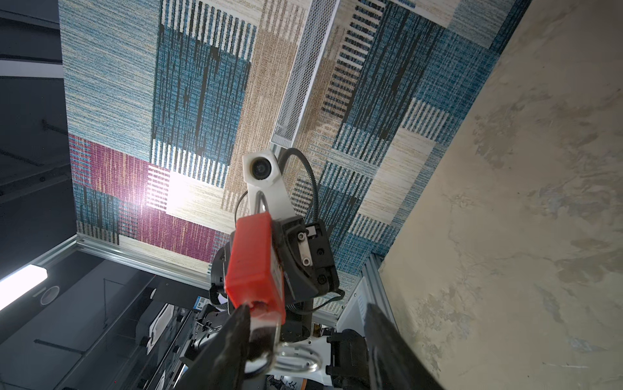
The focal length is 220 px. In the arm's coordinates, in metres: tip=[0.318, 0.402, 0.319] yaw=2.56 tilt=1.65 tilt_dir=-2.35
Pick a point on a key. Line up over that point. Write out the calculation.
Key: pixel (261, 333)
Spot straight below the gripper: right of the picture
Gap right in the picture ~ -0.015 m
Gap up in the picture ~ 0.001 m
Picture right, in the arm's axes = (cos(yaw), sin(yaw)) = (cos(2.56), sin(2.56)) = (-0.836, 0.549)
Picture up, in the arm's axes = (-sin(yaw), cos(yaw)) = (-0.549, -0.836)
Move = gap right * picture right + gap up * picture up = -0.015 * (-0.836, 0.549) + 0.001 * (-0.549, -0.836) = (0.012, -0.009) m
Goal = tip + move = (0.318, 0.402) + (0.012, -0.009) = (0.330, 0.393) m
Distance to move = sqrt(0.012**2 + (-0.009)**2) = 0.015 m
Lined up before moving (within 0.02 m)? 0.015 < 0.02, so yes
